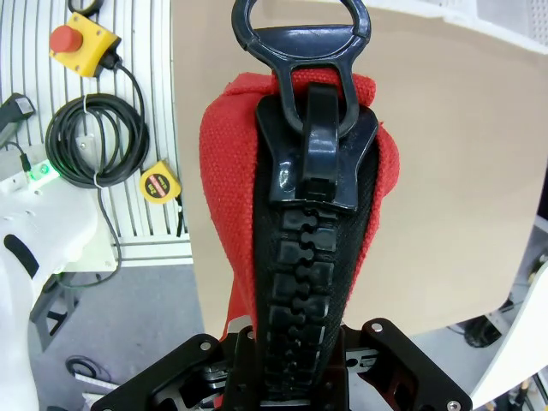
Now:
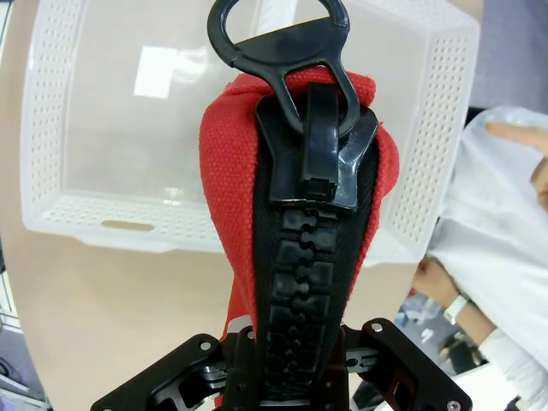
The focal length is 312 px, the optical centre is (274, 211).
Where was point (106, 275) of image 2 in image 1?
hidden
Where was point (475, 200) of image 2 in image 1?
out of view
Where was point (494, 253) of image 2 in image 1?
out of view
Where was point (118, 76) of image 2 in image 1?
out of view
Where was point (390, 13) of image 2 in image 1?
out of view
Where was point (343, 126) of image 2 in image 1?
on the gripper
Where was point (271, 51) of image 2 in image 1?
moved
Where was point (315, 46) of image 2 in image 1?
moved
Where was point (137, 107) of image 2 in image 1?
out of view
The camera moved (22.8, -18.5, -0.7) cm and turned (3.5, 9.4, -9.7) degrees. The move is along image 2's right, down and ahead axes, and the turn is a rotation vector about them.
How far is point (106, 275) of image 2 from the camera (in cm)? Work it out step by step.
Match in image 1: hidden, so can't triangulate
Estimated depth ≈ 34.1 cm
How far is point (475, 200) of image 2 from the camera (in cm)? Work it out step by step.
Match in image 1: out of view, so can't triangulate
Estimated depth ≈ 41.8 cm
